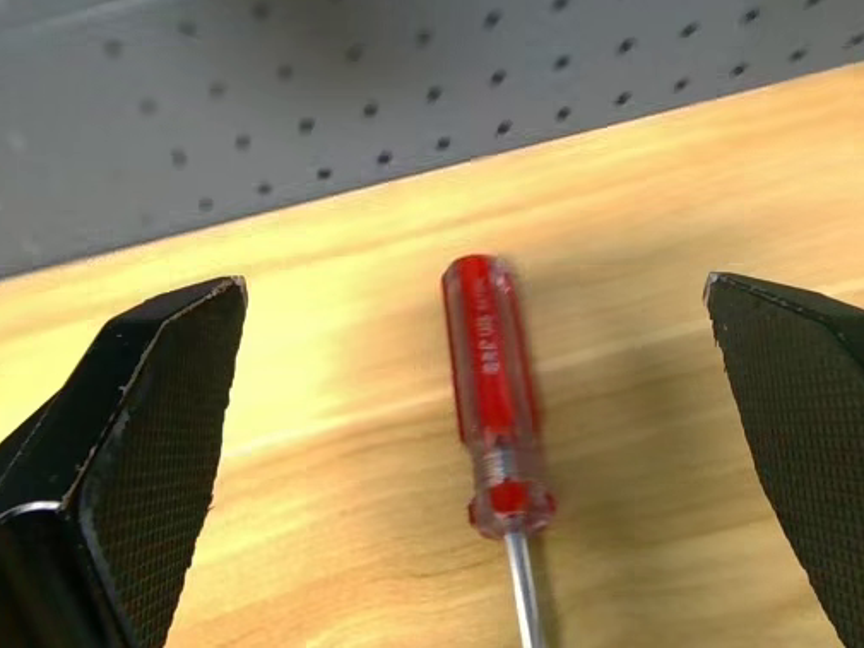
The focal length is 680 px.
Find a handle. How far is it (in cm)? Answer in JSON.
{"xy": [491, 382], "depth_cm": 19.3}
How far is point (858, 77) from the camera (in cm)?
26.9
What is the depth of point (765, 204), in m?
0.233
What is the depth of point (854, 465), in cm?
6.9
